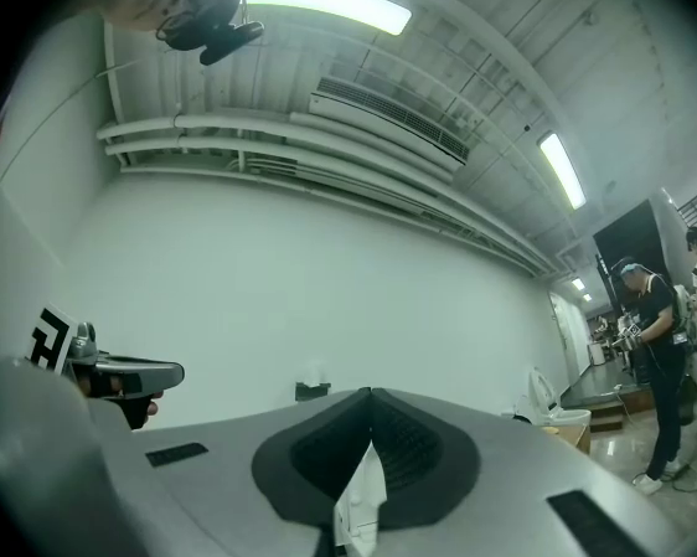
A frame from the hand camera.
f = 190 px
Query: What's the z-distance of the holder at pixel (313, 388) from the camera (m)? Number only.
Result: 0.957
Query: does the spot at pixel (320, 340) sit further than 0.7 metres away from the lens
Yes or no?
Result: yes
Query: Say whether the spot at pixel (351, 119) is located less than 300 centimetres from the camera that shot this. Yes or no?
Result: yes
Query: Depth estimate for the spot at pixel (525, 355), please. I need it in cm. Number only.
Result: 165.4
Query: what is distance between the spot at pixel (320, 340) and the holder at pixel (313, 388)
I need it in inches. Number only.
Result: 11.4
